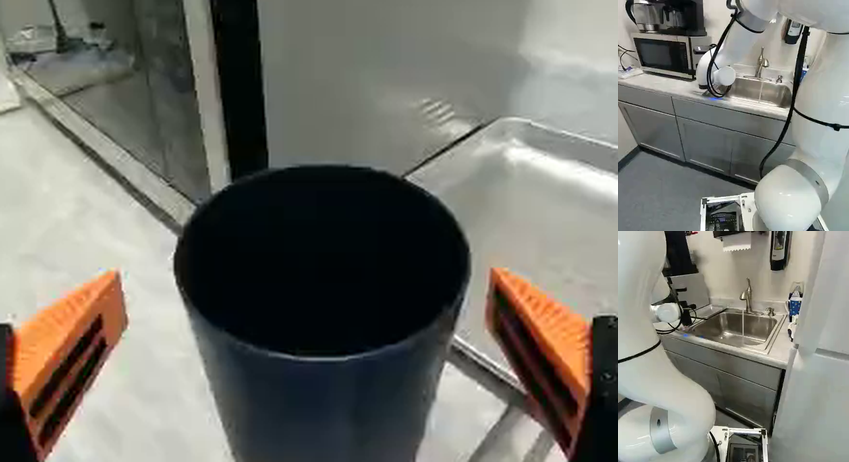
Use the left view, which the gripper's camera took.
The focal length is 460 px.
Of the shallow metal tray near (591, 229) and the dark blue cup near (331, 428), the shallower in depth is the dark blue cup.
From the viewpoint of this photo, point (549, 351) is 5 inches away.
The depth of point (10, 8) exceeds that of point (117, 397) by 6 inches.
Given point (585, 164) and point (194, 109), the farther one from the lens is point (585, 164).
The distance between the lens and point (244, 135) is 10 inches.
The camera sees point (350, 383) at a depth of 4 inches.
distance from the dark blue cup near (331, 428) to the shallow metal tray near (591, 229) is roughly 14 inches
